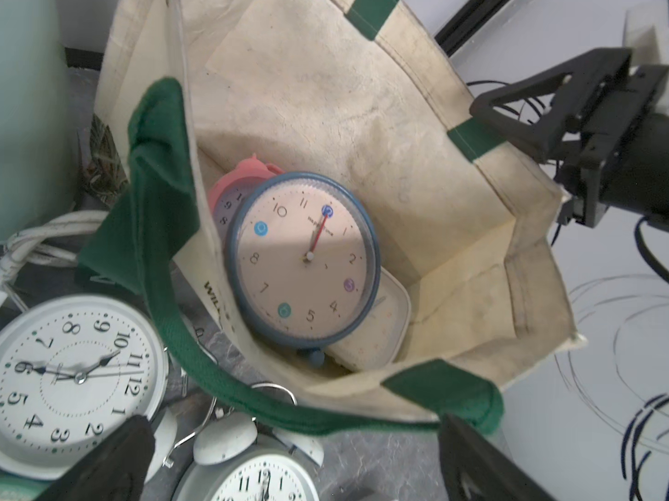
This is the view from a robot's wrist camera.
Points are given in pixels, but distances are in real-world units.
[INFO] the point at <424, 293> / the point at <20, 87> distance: 33 centimeters
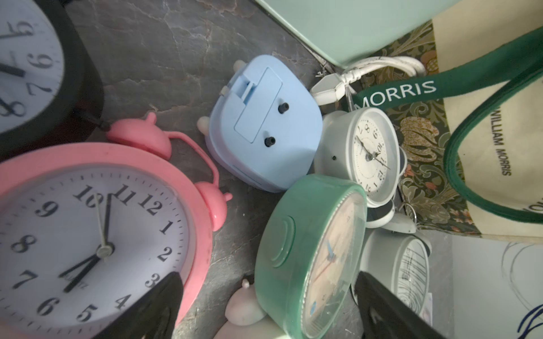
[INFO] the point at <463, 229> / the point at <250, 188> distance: 35 centimeters
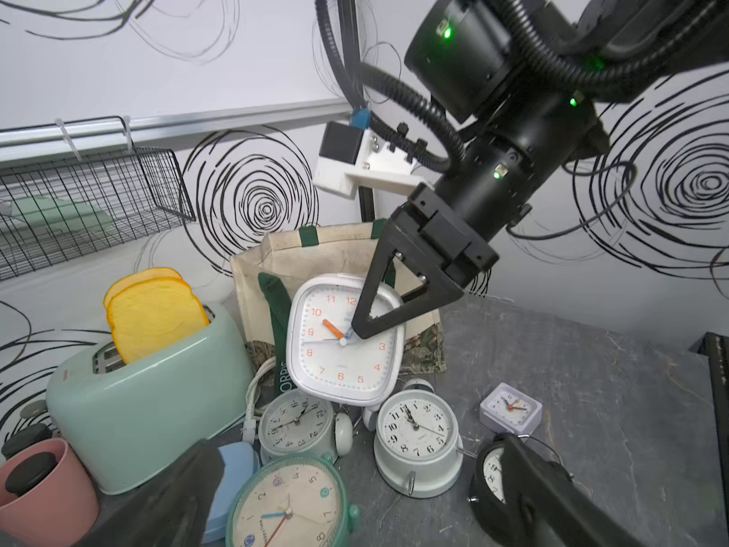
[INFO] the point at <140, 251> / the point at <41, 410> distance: 27 centimeters
